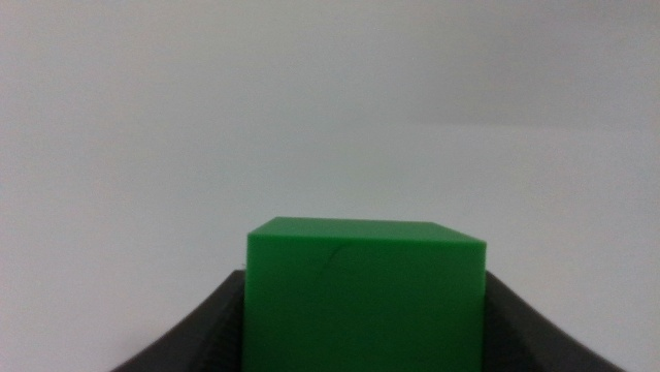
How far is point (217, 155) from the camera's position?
0.252 meters

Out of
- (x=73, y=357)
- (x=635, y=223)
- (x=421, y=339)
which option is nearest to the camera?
(x=421, y=339)

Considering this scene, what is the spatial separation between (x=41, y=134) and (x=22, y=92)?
0.082ft

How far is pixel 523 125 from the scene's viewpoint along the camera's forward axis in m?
0.263

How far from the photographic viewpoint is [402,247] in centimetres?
10.6

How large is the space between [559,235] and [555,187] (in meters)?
0.026

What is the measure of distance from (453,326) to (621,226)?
8.29 inches

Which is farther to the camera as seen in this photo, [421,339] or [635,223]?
[635,223]

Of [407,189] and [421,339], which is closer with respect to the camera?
[421,339]

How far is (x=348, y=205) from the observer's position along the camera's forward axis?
0.835ft

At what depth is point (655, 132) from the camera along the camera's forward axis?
10.54 inches

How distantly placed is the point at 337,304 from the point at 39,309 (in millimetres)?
205

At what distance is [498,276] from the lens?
0.255 metres

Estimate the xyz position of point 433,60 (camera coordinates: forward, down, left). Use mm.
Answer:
(262, -72, -62)

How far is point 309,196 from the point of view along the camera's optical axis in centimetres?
25.4

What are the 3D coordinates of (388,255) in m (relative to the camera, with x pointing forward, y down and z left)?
(0.105, 0.015, -0.015)

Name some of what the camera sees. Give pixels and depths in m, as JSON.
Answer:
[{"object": "green cube", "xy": [365, 291], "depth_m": 0.105}]

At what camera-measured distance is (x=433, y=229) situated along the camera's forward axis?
14.5 centimetres
